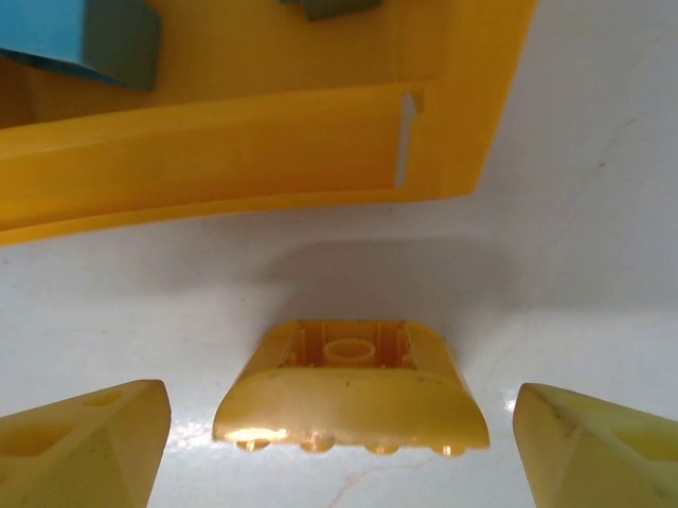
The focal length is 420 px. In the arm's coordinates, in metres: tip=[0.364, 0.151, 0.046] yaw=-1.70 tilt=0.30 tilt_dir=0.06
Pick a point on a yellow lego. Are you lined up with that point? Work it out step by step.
Yellow lego: pixel (350, 397)
Where the gripper would land: (342, 402)
Error right in the image: about 0.002 m
Error up in the image: about 0.002 m
Image right, in the arm's axes = (cos(yaw), sin(yaw)) = (cos(-1.70), sin(-1.70)) = (-0.129, -0.992)
Image up, in the arm's axes = (-sin(yaw), cos(yaw)) = (0.992, -0.129)
Move = error right * image right + error up * image up = 0.002 * (-0.129, -0.992) + 0.002 * (0.992, -0.129) = (0.002, -0.002) m
Goal = tip + move = (0.364, 0.151) + (0.002, -0.002) = (0.366, 0.149) m
Length of the move = sqrt(0.002^2 + (-0.002)^2) = 0.003 m
Lined up (within 0.02 m)? 0.003 < 0.02, so yes
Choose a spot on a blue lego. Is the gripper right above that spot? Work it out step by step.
Blue lego: pixel (85, 37)
Where the gripper would land: (342, 402)
Error right in the image: about -0.049 m
Error up in the image: about 0.076 m
Image right, in the arm's axes = (cos(yaw), sin(yaw)) = (cos(-1.70), sin(-1.70)) = (-0.129, -0.992)
Image up, in the arm's axes = (-sin(yaw), cos(yaw)) = (0.992, -0.129)
Move = error right * image right + error up * image up = -0.049 * (-0.129, -0.992) + 0.076 * (0.992, -0.129) = (0.082, 0.039) m
Goal = tip + move = (0.364, 0.151) + (0.082, 0.039) = (0.446, 0.190) m
Length of the move = sqrt(0.082^2 + 0.039^2) = 0.091 m
Lined up (within 0.02 m)? 0.091 >= 0.02, so no
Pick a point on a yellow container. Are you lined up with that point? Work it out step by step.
Yellow container: pixel (265, 138)
Where the gripper would land: (342, 402)
Error right in the image: about -0.012 m
Error up in the image: about 0.056 m
Image right, in the arm's axes = (cos(yaw), sin(yaw)) = (cos(-1.70), sin(-1.70)) = (-0.129, -0.992)
Image up, in the arm's axes = (-sin(yaw), cos(yaw)) = (0.992, -0.129)
Move = error right * image right + error up * image up = -0.012 * (-0.129, -0.992) + 0.056 * (0.992, -0.129) = (0.057, 0.005) m
Goal = tip + move = (0.364, 0.151) + (0.057, 0.005) = (0.421, 0.156) m
Length of the move = sqrt(0.057^2 + 0.005^2) = 0.057 m
Lined up (within 0.02 m)? 0.057 >= 0.02, so no
